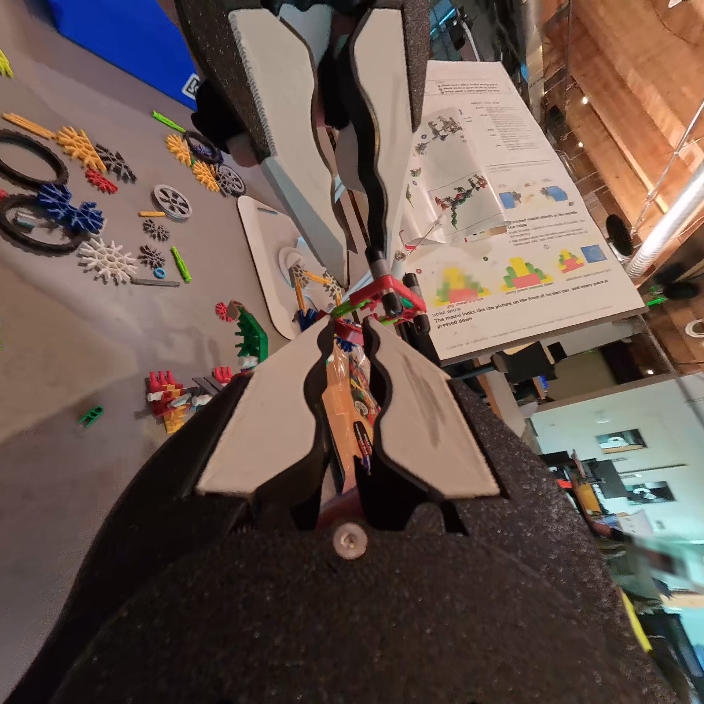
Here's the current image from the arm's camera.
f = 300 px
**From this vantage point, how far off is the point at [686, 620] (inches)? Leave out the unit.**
158.8

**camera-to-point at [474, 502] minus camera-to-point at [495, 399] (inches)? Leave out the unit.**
-60.1

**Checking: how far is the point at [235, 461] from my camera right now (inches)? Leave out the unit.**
2.7

